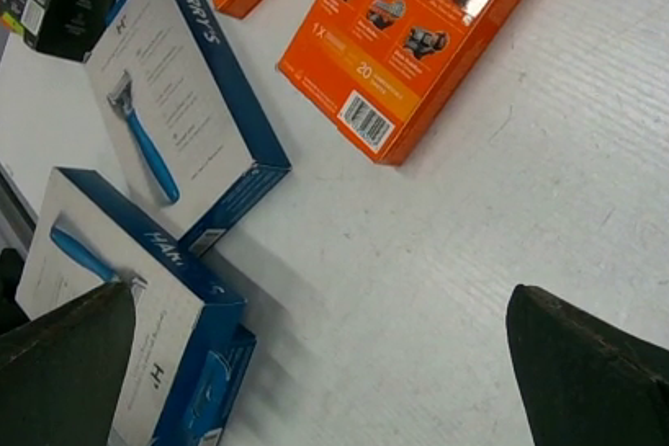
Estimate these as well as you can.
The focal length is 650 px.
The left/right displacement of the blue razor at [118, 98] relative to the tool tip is 14.6 centimeters to the left.
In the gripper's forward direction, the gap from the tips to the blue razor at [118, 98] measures 28.5 centimeters.
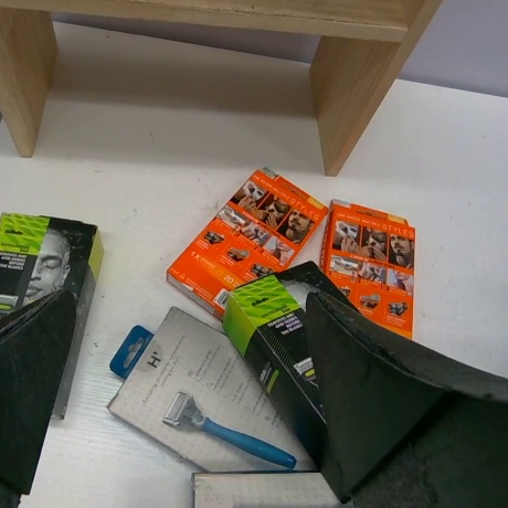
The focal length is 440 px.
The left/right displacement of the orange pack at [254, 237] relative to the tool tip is 5.4 centimeters to the right.
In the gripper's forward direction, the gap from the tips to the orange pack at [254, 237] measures 23.2 centimeters.
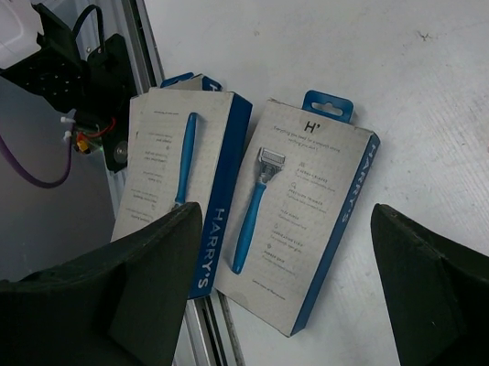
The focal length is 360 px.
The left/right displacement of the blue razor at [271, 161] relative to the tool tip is 1.1 centimeters to the left.
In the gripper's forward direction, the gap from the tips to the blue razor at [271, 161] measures 13.5 centimeters.
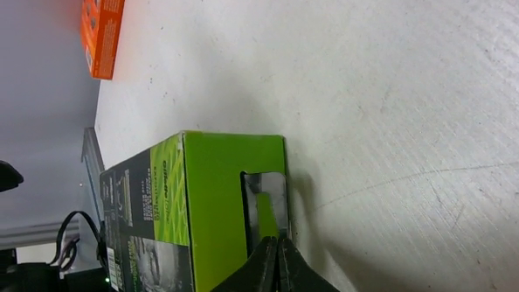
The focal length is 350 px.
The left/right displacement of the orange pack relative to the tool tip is 18.7 centimeters to the left.
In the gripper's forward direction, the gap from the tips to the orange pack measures 31.7 centimeters.
